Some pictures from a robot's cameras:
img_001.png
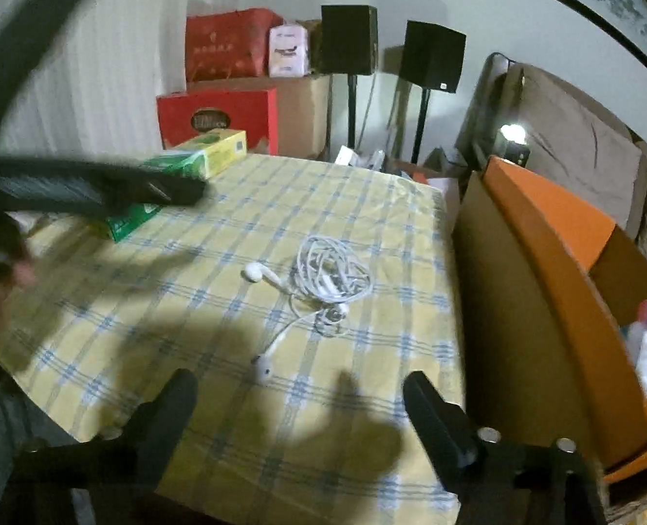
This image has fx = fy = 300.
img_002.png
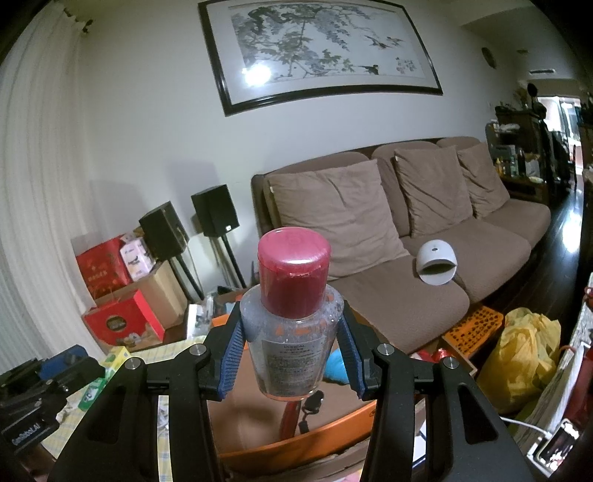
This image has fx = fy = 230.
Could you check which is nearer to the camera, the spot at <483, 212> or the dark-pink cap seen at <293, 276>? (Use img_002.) the dark-pink cap seen at <293, 276>
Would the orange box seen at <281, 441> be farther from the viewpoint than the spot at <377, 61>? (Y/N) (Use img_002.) N
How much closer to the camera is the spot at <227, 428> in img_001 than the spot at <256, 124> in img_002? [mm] 975 mm
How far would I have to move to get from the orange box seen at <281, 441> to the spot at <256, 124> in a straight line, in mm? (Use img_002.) 1280 mm
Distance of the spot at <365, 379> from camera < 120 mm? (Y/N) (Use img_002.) Y
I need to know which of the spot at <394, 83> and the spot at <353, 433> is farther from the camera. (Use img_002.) the spot at <394, 83>
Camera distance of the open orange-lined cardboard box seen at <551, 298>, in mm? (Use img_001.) 135 mm
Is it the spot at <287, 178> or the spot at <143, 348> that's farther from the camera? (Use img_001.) the spot at <287, 178>
